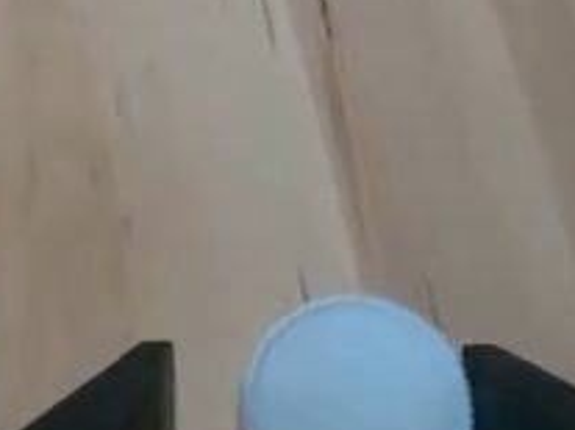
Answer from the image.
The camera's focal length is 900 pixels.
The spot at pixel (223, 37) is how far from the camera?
Depth: 7.4 inches.
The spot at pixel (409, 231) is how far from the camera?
Depth: 6.9 inches.
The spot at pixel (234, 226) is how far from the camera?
Depth: 6.7 inches.
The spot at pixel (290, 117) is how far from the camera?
Depth: 7.2 inches.
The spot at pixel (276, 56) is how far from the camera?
Depth: 7.4 inches.
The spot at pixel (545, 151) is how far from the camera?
Depth: 7.4 inches.
